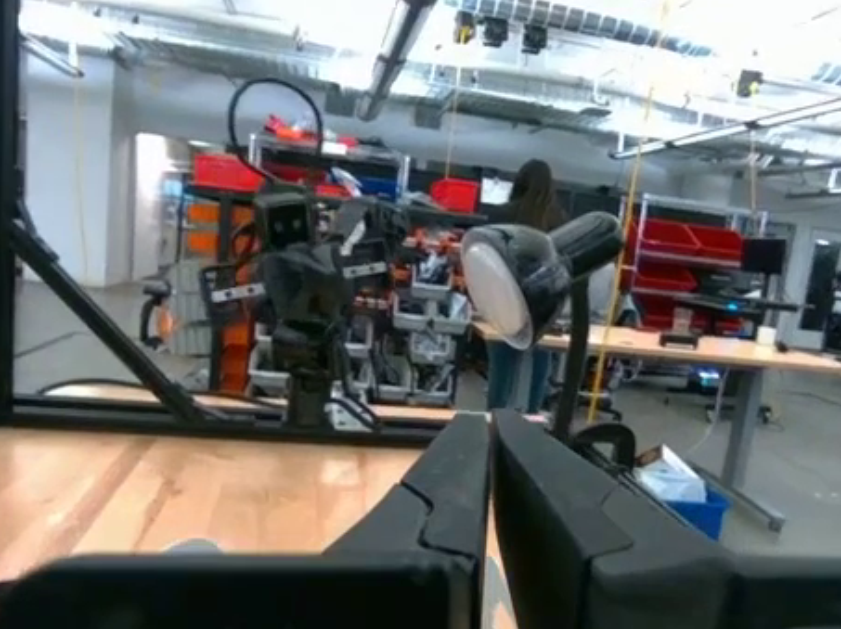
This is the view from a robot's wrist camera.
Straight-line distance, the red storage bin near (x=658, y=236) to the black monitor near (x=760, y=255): 71.2cm.
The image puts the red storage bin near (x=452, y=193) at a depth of 250.5cm.
